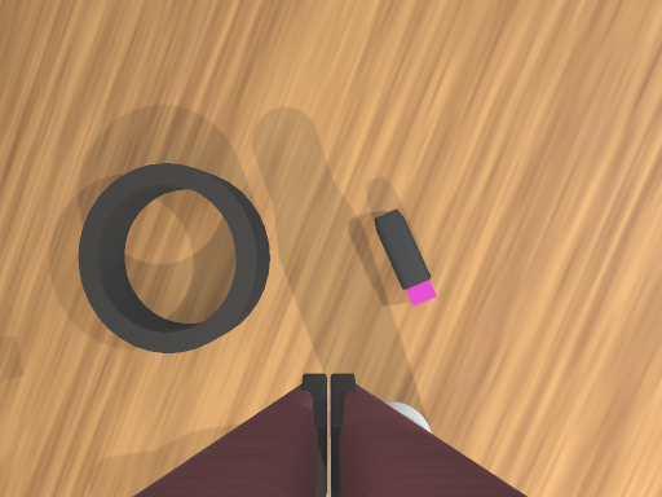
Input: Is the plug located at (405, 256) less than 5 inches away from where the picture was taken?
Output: no
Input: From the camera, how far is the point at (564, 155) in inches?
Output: 8.7
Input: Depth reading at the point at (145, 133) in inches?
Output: 9.9
